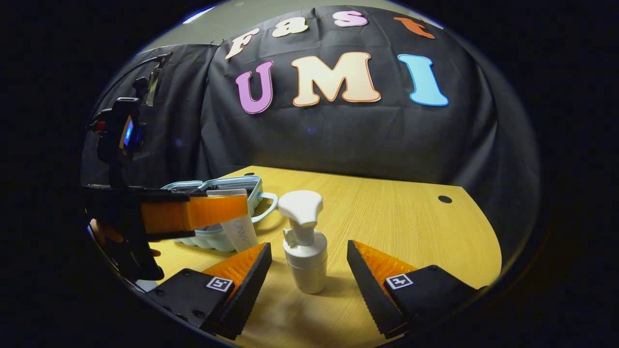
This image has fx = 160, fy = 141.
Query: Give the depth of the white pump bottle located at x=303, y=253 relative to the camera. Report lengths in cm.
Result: 12.5 cm
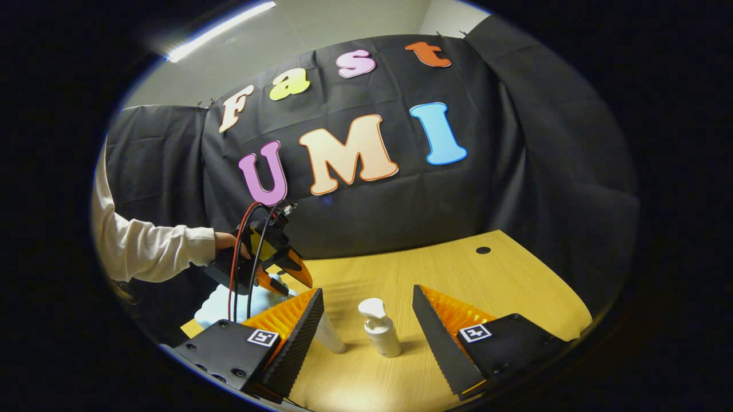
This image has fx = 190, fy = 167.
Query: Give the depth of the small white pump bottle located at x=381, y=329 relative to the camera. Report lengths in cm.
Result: 19.9 cm
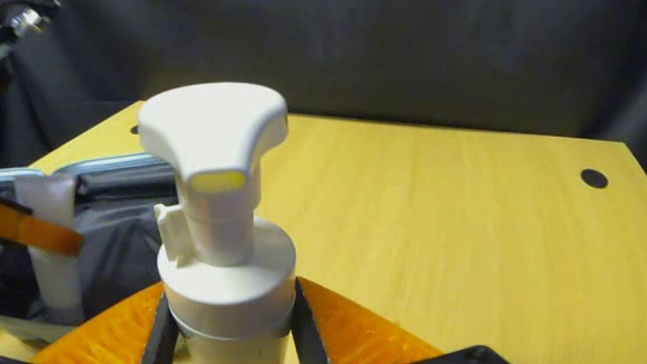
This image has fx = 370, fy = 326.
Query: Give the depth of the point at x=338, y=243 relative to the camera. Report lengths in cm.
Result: 42.3 cm
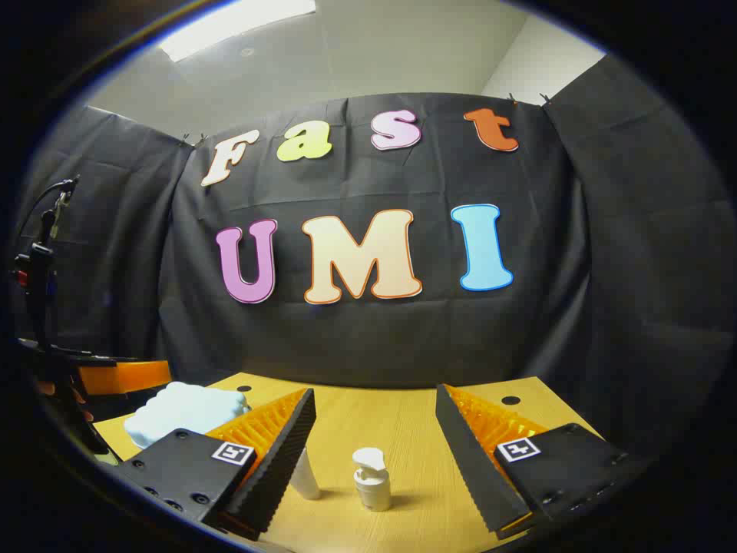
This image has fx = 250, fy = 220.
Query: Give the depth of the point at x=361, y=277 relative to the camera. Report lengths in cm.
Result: 72.9 cm
